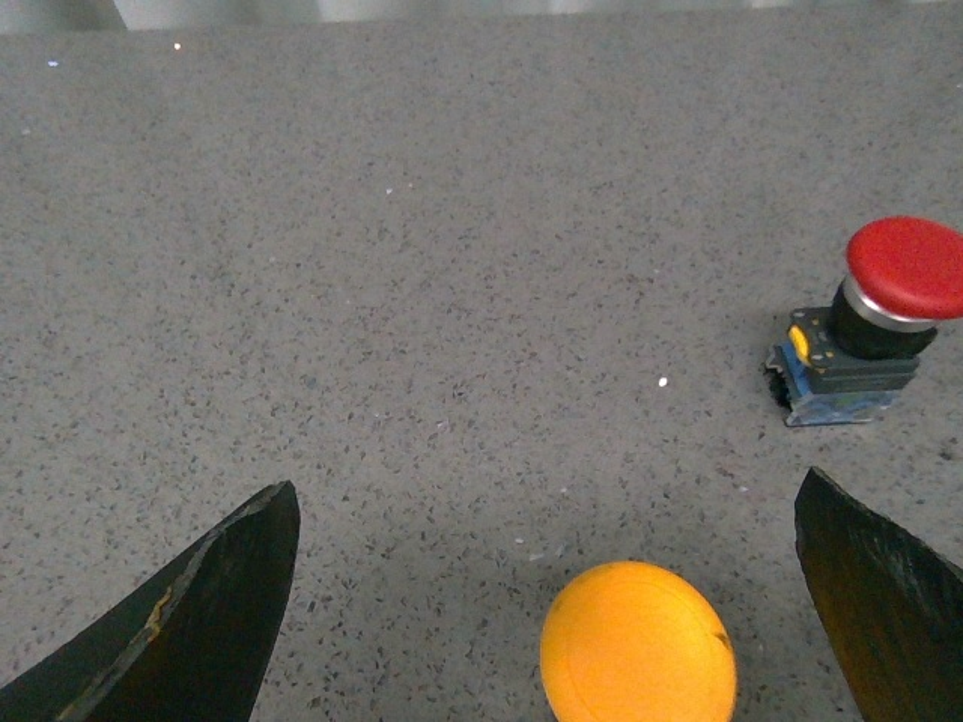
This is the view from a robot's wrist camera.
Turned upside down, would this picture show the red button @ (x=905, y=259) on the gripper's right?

no

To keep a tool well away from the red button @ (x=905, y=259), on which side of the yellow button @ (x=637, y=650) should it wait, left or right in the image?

left

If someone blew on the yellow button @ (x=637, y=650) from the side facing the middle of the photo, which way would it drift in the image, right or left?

right

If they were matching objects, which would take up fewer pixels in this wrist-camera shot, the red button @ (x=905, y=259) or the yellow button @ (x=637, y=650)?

the red button

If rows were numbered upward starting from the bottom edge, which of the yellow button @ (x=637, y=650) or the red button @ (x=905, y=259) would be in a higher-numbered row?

the red button

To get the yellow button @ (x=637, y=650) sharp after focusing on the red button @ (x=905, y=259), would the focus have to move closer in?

yes

